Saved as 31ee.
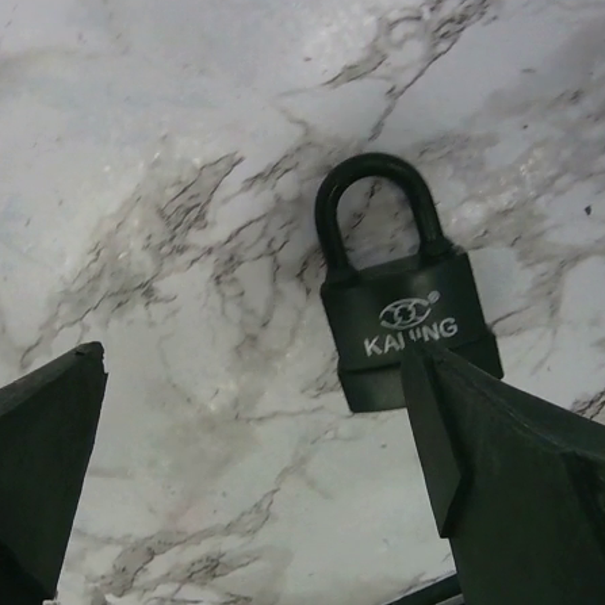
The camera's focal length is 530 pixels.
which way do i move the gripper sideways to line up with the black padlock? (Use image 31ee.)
right
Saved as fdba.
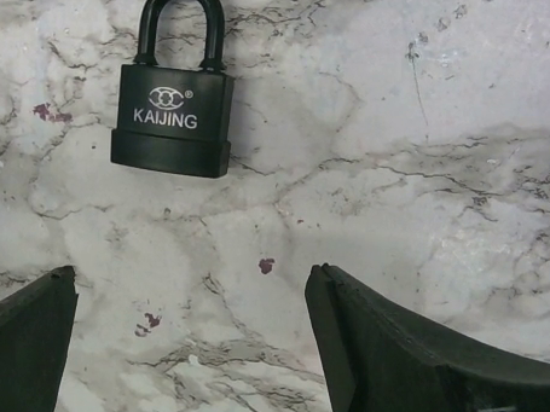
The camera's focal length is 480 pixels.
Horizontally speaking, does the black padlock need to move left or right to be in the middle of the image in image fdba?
right
